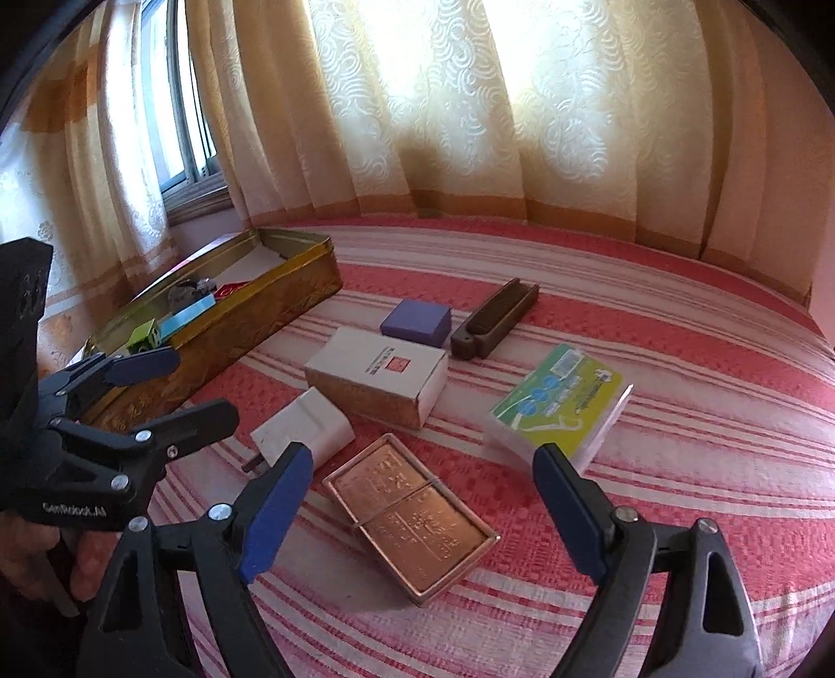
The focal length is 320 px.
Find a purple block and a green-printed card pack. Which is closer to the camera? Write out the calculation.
Purple block: pixel (418, 324), depth ≈ 21.4 cm
Green-printed card pack: pixel (559, 412), depth ≈ 14.0 cm
Compare the depths: 14.0 < 21.4
Closer to the camera: green-printed card pack
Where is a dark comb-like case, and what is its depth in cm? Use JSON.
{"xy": [497, 317], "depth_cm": 22.2}
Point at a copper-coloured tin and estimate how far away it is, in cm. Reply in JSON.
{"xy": [412, 513], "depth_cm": 12.0}
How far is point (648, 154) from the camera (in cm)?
25.7
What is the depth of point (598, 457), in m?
0.144
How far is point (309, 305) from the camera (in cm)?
28.1
